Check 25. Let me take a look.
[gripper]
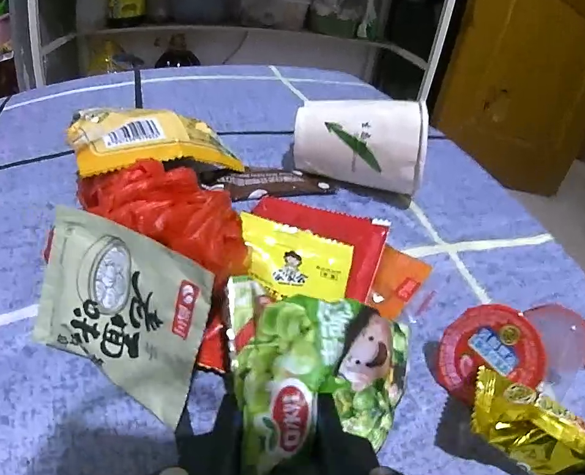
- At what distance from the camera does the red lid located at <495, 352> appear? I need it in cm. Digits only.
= 12.2
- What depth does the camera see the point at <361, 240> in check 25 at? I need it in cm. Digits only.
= 19.4
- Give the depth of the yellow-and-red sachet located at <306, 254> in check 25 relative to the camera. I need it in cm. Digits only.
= 16.9
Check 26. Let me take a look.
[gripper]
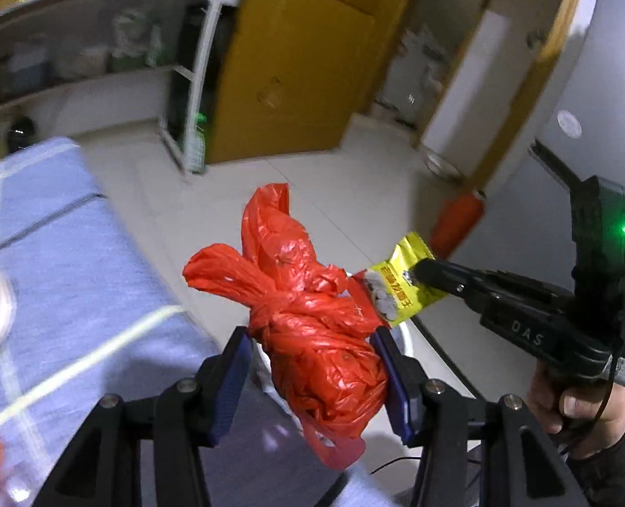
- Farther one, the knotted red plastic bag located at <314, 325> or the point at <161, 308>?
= point at <161, 308>
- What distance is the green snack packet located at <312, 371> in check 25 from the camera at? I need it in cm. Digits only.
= 9.9
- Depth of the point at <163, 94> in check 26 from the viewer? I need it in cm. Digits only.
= 98.7
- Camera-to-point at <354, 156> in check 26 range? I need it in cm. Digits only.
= 159.9
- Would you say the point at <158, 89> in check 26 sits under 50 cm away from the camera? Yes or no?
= No.
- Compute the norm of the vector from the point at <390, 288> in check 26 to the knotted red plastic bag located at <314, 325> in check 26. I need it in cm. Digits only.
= 11.2
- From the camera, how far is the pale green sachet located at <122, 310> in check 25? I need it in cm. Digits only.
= 11.8
